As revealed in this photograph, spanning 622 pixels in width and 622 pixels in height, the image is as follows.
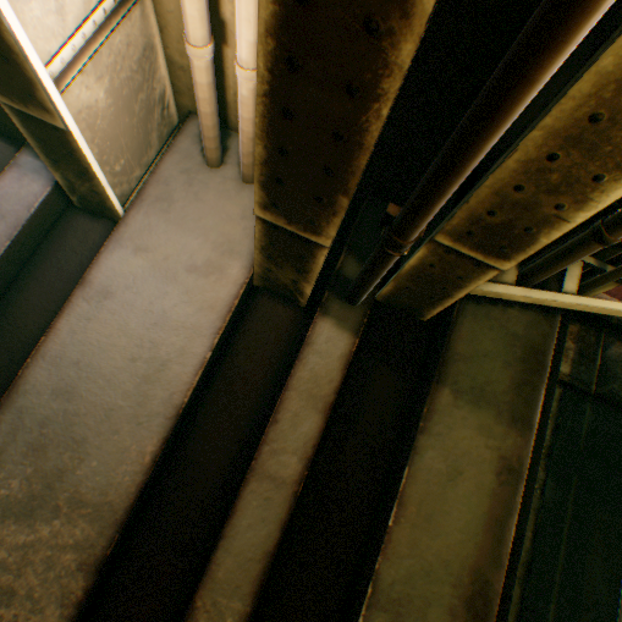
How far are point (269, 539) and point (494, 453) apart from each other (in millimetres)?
2436

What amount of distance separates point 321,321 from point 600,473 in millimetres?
4216

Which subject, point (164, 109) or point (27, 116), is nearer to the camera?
point (27, 116)

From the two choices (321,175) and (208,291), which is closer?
(321,175)

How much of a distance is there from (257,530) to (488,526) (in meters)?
2.27

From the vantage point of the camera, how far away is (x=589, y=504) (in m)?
4.95

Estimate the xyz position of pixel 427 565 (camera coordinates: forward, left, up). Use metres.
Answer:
(3.65, -1.09, -2.41)

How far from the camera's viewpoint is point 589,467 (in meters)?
5.09

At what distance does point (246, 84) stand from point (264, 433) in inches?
123

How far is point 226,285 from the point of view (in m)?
4.21

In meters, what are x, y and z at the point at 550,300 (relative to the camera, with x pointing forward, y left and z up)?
(4.14, -2.48, 0.11)

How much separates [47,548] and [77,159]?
3.43 metres

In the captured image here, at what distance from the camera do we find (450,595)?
3604mm

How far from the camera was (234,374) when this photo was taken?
14.0ft

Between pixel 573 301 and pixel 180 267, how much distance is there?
4174 millimetres

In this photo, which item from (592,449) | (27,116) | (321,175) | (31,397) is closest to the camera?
(321,175)

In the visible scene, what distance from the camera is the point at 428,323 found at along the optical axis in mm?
4826

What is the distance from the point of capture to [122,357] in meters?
3.81

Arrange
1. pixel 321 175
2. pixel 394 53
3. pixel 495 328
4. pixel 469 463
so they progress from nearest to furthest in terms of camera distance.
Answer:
pixel 394 53, pixel 321 175, pixel 469 463, pixel 495 328

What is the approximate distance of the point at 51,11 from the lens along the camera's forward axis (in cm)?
272

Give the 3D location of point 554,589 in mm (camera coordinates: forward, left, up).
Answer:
(4565, -2845, -3276)

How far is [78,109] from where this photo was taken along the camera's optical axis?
3.31 m

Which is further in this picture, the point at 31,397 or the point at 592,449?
the point at 592,449
